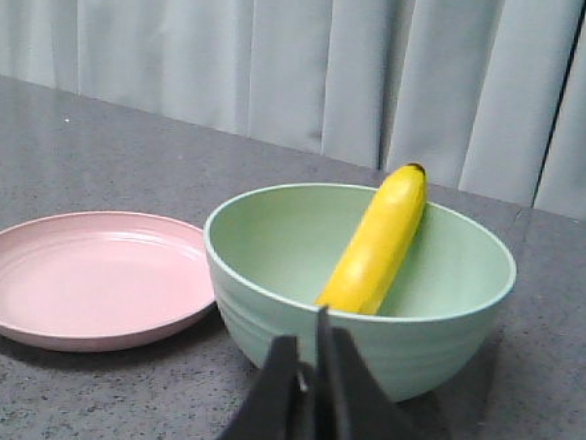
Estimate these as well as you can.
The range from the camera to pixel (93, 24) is 39.5 inches.
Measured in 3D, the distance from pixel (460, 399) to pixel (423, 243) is 4.6 inches.
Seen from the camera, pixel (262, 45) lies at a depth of 34.7 inches.
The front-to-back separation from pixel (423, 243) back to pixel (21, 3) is 22.5 inches.
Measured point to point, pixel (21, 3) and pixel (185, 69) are 12.9 inches apart.
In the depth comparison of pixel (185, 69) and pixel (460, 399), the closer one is pixel (460, 399).
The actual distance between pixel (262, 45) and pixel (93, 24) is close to 11.7 inches.
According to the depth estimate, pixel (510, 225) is 29.1 inches from the camera.
